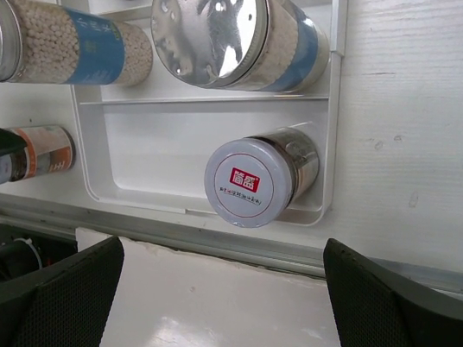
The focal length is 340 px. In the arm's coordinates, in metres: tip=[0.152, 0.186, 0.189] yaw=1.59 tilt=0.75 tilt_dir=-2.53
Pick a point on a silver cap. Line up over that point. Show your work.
Silver cap: pixel (208, 39)
Spot straight below the gripper: (286, 201)
Error right in the image ≈ -0.019 m
Error up in the image ≈ 0.088 m
Image right, in the arm's axes = (cos(yaw), sin(yaw)) = (cos(1.59), sin(1.59)) = (-0.019, 1.000)
Image up, in the arm's axes = (-sin(yaw), cos(yaw)) = (-1.000, -0.019)
Move = error right × image right + error up × image up = -0.019 × (-0.019, 1.000) + 0.088 × (-1.000, -0.019) = (-0.088, -0.021) m
Goal = tip + move = (0.152, 0.186) + (-0.088, -0.021) = (0.064, 0.165) m
Distance to move = √((-0.088)² + (-0.021)²) = 0.090 m
Lined up already (within 0.02 m)? 0.090 ≥ 0.02, so no
